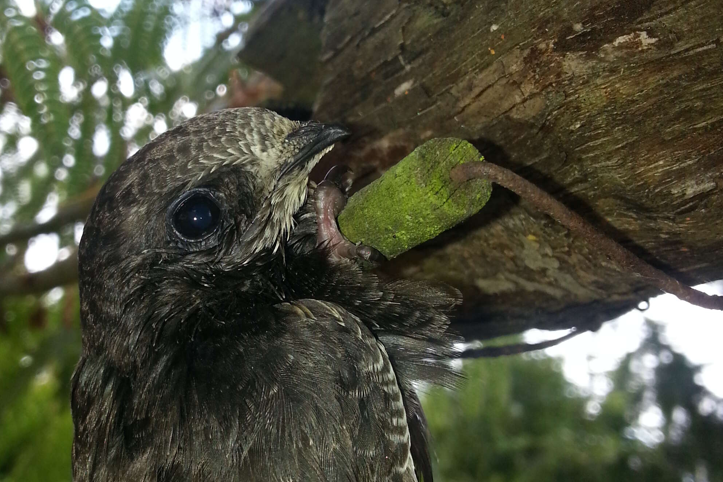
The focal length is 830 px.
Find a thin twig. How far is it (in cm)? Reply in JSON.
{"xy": [516, 347], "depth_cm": 15.4}
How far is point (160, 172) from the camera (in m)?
0.125
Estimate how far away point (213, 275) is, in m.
0.131
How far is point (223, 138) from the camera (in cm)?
12.5
